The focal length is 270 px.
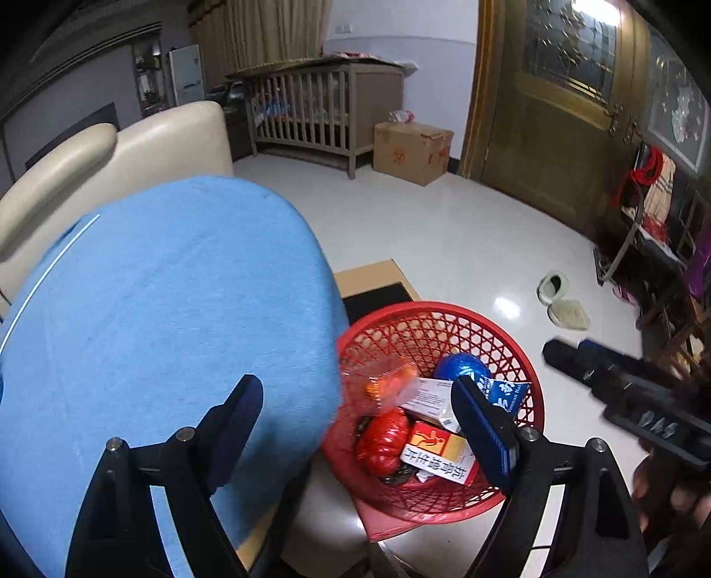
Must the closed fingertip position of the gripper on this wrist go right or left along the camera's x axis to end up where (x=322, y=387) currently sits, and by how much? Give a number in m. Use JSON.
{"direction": "left", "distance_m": 0.024}

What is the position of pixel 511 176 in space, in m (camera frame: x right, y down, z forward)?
(1.210, -0.992, 1.686)

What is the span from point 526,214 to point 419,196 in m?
0.818

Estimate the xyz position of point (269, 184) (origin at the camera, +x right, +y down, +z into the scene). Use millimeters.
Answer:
(-618, -881, 1793)

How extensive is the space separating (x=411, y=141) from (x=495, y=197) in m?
0.755

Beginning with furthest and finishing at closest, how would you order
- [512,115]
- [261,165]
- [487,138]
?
[261,165], [487,138], [512,115]

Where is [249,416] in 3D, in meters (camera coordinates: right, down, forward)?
(-0.042, 0.044, 0.097)

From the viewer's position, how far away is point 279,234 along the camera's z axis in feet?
1.076

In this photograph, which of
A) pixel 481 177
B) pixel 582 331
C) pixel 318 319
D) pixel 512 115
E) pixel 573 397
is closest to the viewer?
pixel 318 319

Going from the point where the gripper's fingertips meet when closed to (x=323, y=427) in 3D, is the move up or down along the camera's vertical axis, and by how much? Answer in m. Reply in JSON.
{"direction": "down", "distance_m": 0.053}

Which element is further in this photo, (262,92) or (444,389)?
(262,92)

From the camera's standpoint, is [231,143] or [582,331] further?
[231,143]

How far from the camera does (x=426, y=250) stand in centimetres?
128.3

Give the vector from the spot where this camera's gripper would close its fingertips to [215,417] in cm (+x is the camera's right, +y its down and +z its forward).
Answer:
(-4.7, 0.3, -5.1)

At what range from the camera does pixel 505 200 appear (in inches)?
67.73

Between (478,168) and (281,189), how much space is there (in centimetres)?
152.5

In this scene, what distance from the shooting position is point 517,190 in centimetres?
172.4

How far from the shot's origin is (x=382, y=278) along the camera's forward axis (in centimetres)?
52.2

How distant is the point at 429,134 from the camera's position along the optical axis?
154.1 cm

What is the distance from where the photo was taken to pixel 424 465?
239 millimetres

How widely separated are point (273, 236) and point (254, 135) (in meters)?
2.463

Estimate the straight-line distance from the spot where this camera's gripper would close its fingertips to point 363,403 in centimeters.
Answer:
18.0

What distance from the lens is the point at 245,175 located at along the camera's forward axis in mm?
1942

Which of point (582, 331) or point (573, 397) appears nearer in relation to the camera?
point (573, 397)

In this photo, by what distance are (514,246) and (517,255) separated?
9.3cm

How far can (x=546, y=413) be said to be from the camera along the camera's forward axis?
0.729 metres

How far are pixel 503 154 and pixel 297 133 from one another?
5.262 feet
